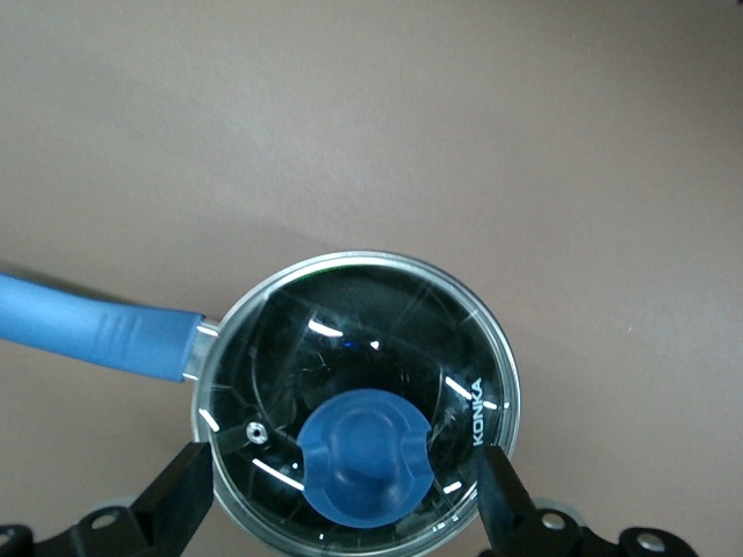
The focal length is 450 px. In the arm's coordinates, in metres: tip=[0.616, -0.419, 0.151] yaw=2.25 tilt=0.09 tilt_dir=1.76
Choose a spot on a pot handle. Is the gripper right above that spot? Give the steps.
Pot handle: pixel (137, 339)
Where the gripper would land: (345, 423)
Offset right in the picture ≈ -0.105 m
Offset up in the picture ≈ 0.028 m
Picture right, in the arm's axes = (cos(yaw), sin(yaw)) = (cos(2.25), sin(2.25)) = (-0.628, 0.778)
Picture up, in the arm's axes = (-sin(yaw), cos(yaw)) = (-0.778, -0.628)
Move = offset right × picture right + offset up × picture up = -0.105 × (-0.628, 0.778) + 0.028 × (-0.778, -0.628) = (0.044, -0.099) m
Goal = tip + move = (0.616, -0.419) + (0.044, -0.099) = (0.660, -0.518) m
Distance to move = √(0.044² + (-0.099)²) = 0.108 m
Lined up (within 0.02 m)? 0.108 ≥ 0.02, so no
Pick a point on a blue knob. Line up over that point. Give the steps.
Blue knob: pixel (362, 441)
Where the gripper would land: (345, 423)
Offset right in the picture ≈ 0.007 m
Offset up in the picture ≈ -0.008 m
Picture right, in the arm's axes = (cos(yaw), sin(yaw)) = (cos(2.25), sin(2.25)) = (-0.628, 0.778)
Picture up, in the arm's axes = (-sin(yaw), cos(yaw)) = (-0.778, -0.628)
Move = offset right × picture right + offset up × picture up = 0.007 × (-0.628, 0.778) + (-0.008) × (-0.778, -0.628) = (0.002, 0.010) m
Goal = tip + move = (0.616, -0.419) + (0.002, 0.010) = (0.618, -0.409) m
Distance to move = √(0.002² + 0.010²) = 0.010 m
Already lined up (within 0.02 m)? 0.010 < 0.02, so yes
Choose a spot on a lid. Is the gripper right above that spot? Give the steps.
Lid: pixel (352, 325)
Where the gripper would land: (345, 423)
Offset right in the picture ≈ 0.005 m
Offset up in the picture ≈ 0.030 m
Picture right, in the arm's axes = (cos(yaw), sin(yaw)) = (cos(2.25), sin(2.25)) = (-0.628, 0.778)
Picture up, in the arm's axes = (-sin(yaw), cos(yaw)) = (-0.778, -0.628)
Move = offset right × picture right + offset up × picture up = 0.005 × (-0.628, 0.778) + 0.030 × (-0.778, -0.628) = (-0.026, -0.015) m
Goal = tip + move = (0.616, -0.419) + (-0.026, -0.015) = (0.590, -0.434) m
Distance to move = √((-0.026)² + (-0.015)²) = 0.030 m
Lined up (within 0.02 m)? 0.030 ≥ 0.02, so no
